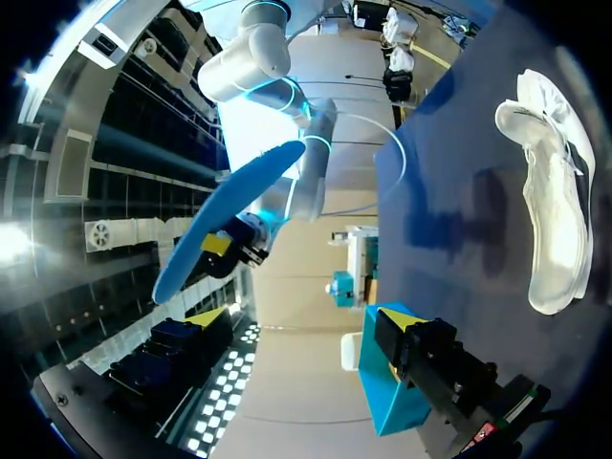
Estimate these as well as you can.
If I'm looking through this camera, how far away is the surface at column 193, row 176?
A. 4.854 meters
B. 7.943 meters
A
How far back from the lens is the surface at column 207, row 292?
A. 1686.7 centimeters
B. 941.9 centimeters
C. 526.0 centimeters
C
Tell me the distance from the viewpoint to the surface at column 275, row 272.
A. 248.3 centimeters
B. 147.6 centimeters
A
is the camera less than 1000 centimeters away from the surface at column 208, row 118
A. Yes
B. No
A
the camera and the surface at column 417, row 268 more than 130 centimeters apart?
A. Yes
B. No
B
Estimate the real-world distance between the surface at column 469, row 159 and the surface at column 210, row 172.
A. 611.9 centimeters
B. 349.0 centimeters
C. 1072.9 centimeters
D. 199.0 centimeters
A
